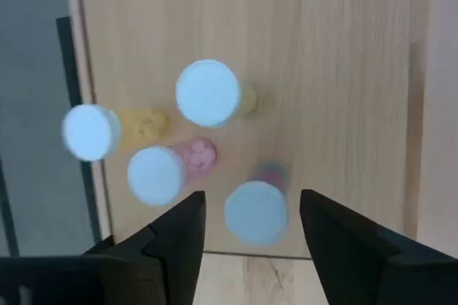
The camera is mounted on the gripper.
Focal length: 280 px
<question>What depth would a depth sensor at the camera report for the pink-pill bottle at (165, 168)?
A. 4.7 inches
B. 2.3 inches</question>
<answer>A</answer>
<question>sideways move needed to align with the pink-pill bottle at (165, 168)?
A. left: 1.4 inches
B. right: 1.4 inches</question>
<answer>A</answer>
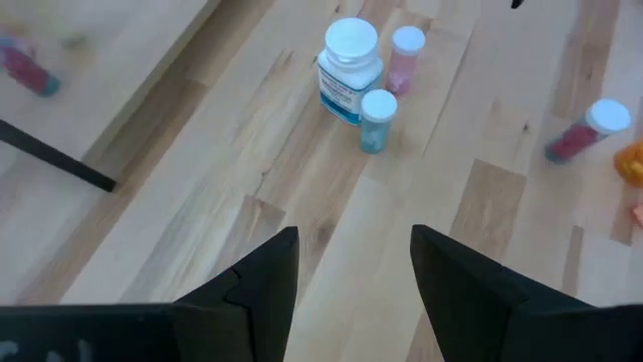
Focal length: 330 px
<question>What depth would a depth sensor at the camera report for the small teal bottle at (378, 101)?
A. 4.7 inches
B. 19.9 inches
C. 9.6 inches</question>
<answer>C</answer>
<question>sideways move needed to align with the small teal bottle at (378, 101)?
A. right: 1.2 inches
B. left: 1.2 inches</question>
<answer>A</answer>
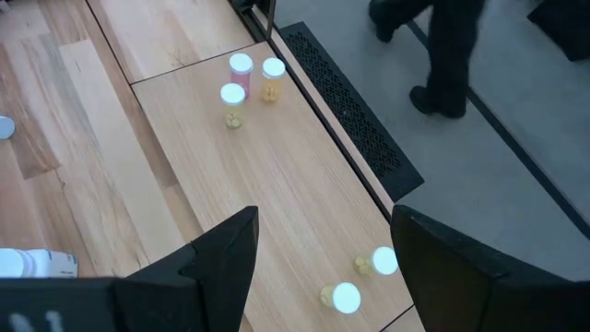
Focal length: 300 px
<question>What depth would a depth sensor at the camera report for the pink-pill bottle at (241, 61)?
A. 13.8 inches
B. 19.3 inches
C. 27.0 inches</question>
<answer>A</answer>
<question>sideways move needed to align with the pink-pill bottle at (241, 61)?
A. left: 3.1 inches
B. right: 3.1 inches</question>
<answer>A</answer>
